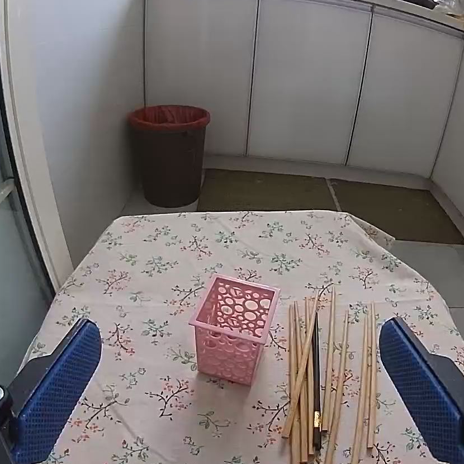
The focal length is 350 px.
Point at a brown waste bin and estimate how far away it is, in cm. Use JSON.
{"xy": [169, 135], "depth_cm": 99.5}
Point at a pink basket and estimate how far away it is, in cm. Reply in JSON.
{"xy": [234, 315], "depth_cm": 41.0}
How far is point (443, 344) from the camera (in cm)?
42.6
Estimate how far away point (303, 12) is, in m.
1.004
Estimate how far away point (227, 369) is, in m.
0.367
